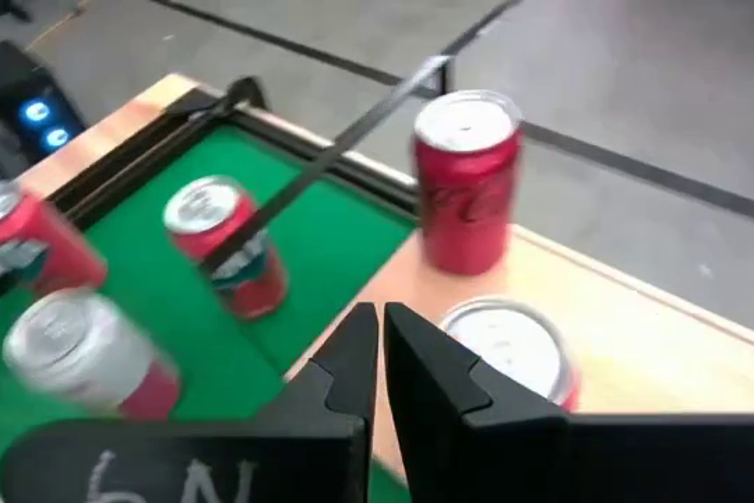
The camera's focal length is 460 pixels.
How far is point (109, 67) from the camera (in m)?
2.519
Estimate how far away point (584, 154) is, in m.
1.529
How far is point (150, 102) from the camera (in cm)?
64.9
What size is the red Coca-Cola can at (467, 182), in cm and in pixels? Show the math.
Real span ≈ 12.7 cm
Endpoints: (467, 91), (467, 274)
Span in the image = 274 − 91 = 183 px
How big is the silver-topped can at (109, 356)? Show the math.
Real span ≈ 11.9 cm
Endpoints: (17, 322), (177, 381)
Span in the image = √((177 − 17)² + (381 − 322)²) = 171 px
